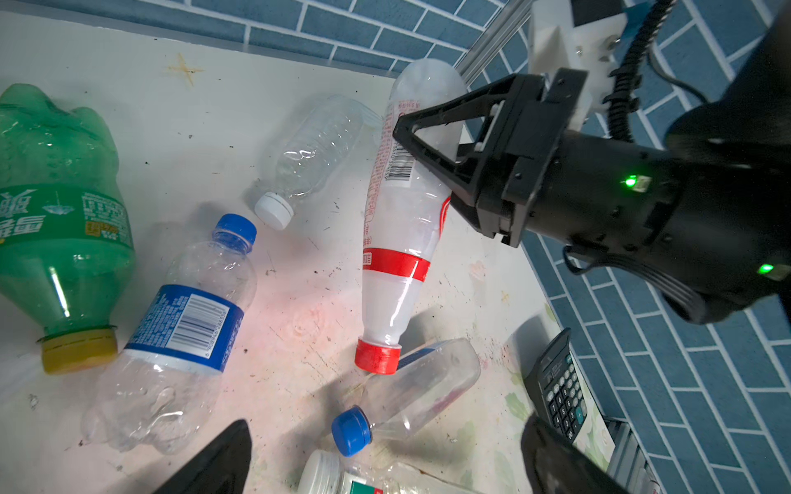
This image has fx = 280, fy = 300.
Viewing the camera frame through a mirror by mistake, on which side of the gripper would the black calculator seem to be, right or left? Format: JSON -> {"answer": "left"}
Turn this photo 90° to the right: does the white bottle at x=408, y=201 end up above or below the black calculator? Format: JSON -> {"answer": "above"}
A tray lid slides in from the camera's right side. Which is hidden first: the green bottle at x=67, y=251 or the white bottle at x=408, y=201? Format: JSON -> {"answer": "the white bottle"}
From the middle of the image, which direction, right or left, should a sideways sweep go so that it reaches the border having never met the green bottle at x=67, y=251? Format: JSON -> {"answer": "right"}
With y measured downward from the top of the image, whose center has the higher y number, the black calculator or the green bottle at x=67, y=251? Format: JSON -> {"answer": "the black calculator"}
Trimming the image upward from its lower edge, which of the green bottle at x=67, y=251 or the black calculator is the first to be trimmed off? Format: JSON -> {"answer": "the black calculator"}
